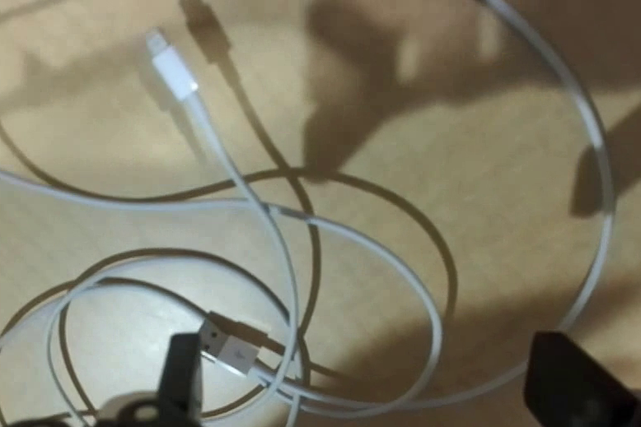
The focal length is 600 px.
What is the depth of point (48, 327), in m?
0.243
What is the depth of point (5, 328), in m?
0.255
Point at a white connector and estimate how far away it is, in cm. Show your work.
Position in the image: (169, 62)
Endpoints: (148, 33), (190, 94)
Size in the image = sqrt((190 - 148)**2 + (94 - 33)**2) = 74 px
Physical size ~ 2.2 cm
Distance from the camera = focal length * physical size / size in the image = 600 * 2.2 / 74 = 17.8 cm
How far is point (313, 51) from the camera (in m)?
0.193
